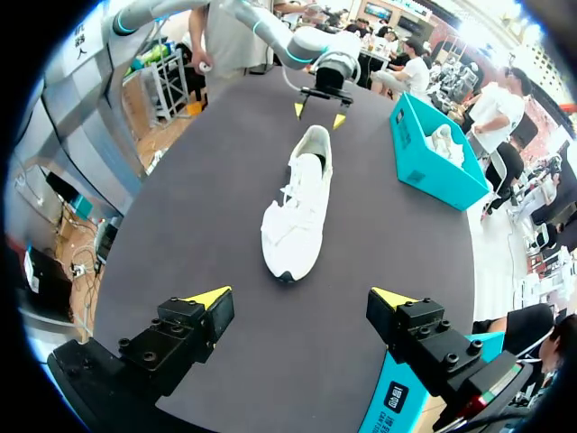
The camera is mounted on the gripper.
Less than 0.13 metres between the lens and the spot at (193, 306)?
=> Yes
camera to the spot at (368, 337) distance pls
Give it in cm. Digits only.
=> 29.5
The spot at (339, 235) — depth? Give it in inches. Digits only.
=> 14.8
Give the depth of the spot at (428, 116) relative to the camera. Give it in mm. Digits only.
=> 556
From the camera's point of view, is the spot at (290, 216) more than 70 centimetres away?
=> No
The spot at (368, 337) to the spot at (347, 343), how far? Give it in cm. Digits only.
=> 4.3
